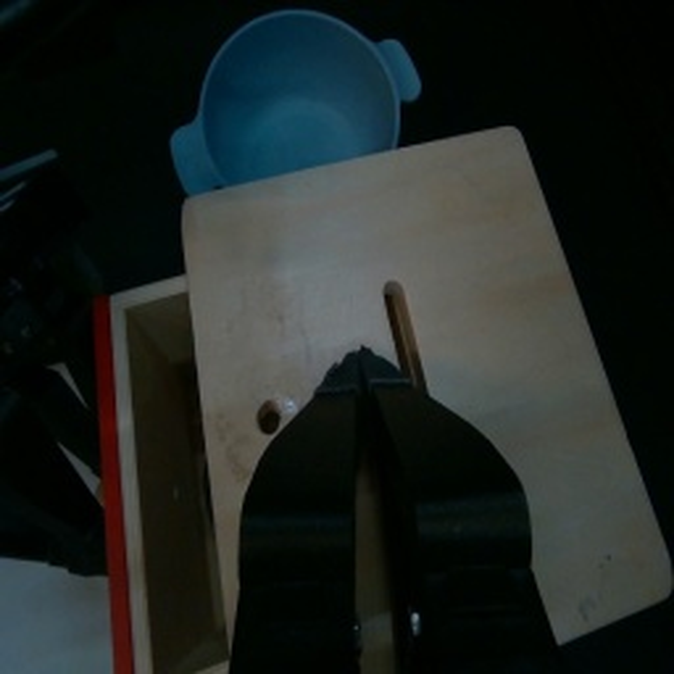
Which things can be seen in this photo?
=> A two-handled bowl, a flat wooden board with a slot and a hole, an open wooden box with a red side, and black gripper jaws are in view.
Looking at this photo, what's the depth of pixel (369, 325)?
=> 0.144 m
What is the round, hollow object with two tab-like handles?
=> A blue bowl
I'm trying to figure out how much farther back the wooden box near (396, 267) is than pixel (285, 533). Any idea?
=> 0.078 m
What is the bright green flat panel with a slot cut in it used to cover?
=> The flat panel with a slot isn't bright green; it's pale, natural wood, and it partly covers a wooden box.
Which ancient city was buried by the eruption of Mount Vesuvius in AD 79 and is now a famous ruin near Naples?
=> Pompeii
